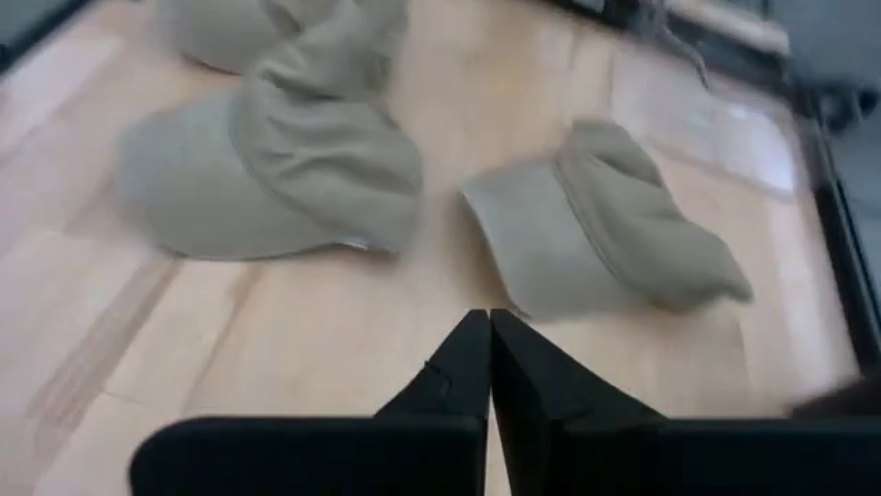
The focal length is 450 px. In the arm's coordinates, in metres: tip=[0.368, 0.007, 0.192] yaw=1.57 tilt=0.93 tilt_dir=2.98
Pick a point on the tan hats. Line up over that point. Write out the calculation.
Tan hats: pixel (604, 236)
Spot straight below the gripper: (393, 444)
Offset right in the picture ≈ 0.132 m
Offset up in the picture ≈ 0.133 m
Picture right, in the arm's axes = (cos(yaw), sin(yaw)) = (cos(1.57), sin(1.57)) = (0.001, 1.000)
Picture up, in the arm's axes = (-sin(yaw), cos(yaw)) = (-1.000, 0.001)
Move = offset right · picture right + offset up · picture up = 0.132 · (0.001, 1.000) + 0.133 · (-1.000, 0.001) = (-0.133, 0.132) m
New position = tip + move = (0.368, 0.007) + (-0.133, 0.132) = (0.235, 0.139) m
Distance to move = √((-0.133)² + 0.132²) = 0.187 m
Lined up before the move (within 0.02 m)? 0.187 ≥ 0.02, so no
